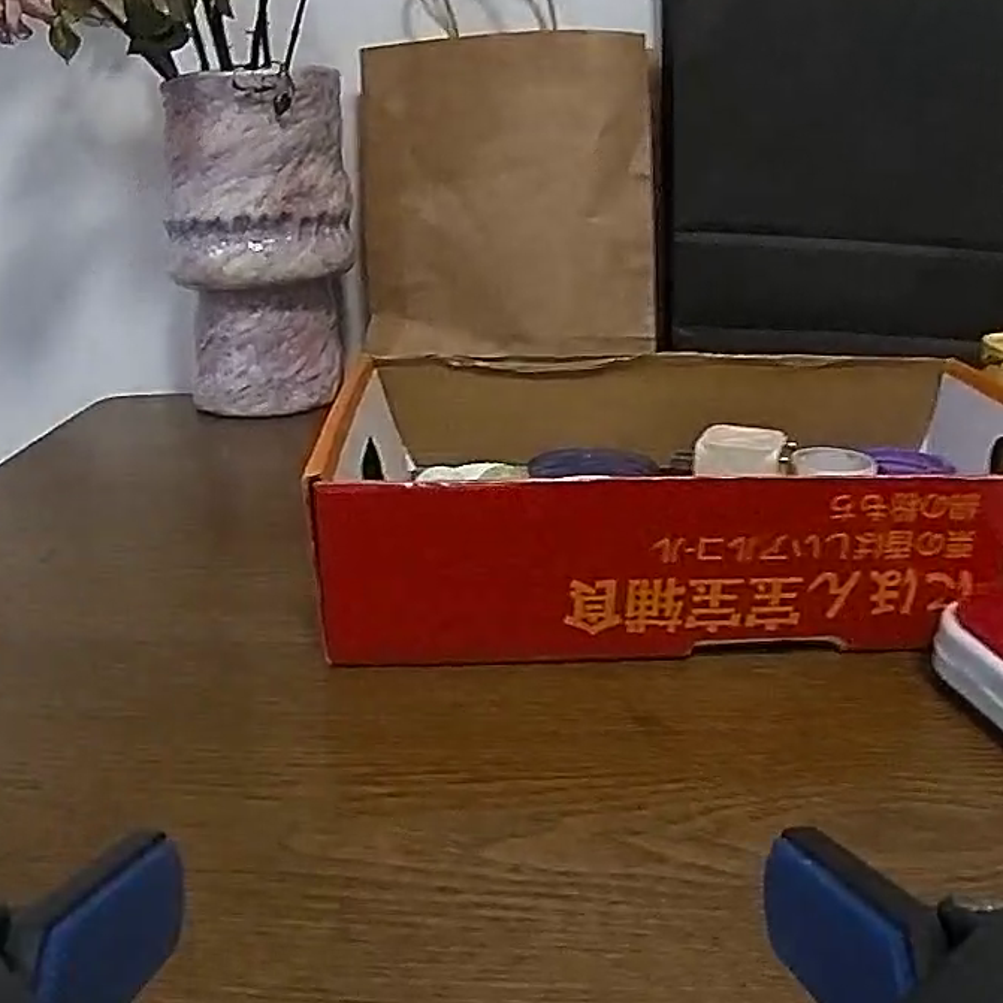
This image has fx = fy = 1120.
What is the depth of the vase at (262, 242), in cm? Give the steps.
Physical size ≈ 12.4 cm
Edges: (171, 247), (353, 239)
Size in the image = √((353 − 171)² + (247 − 239)²) = 182 px
Depth = focal length × physical size / size in the image = 1120 × 12.4 / 182 = 76.3 cm
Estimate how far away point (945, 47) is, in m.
0.627
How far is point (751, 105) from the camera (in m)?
0.660
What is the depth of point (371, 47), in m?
0.739
